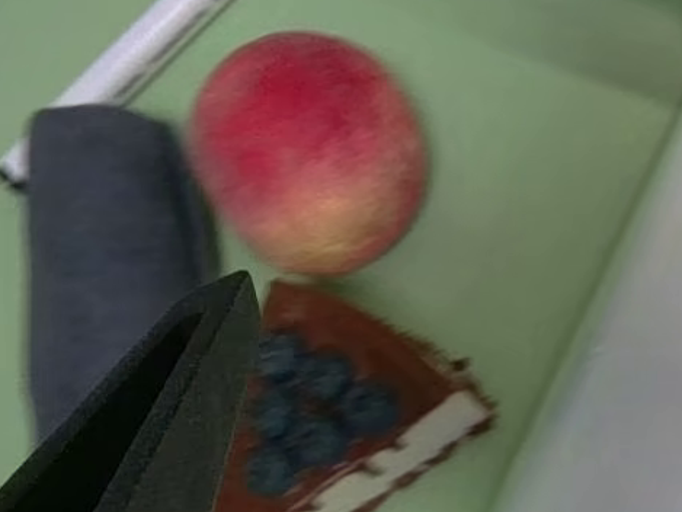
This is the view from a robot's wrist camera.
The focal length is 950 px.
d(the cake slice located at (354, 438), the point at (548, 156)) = 13 centimetres
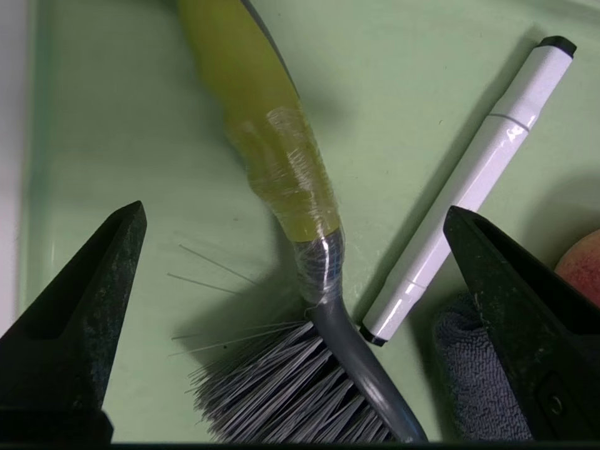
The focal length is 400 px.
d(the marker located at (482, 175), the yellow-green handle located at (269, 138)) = 10 centimetres
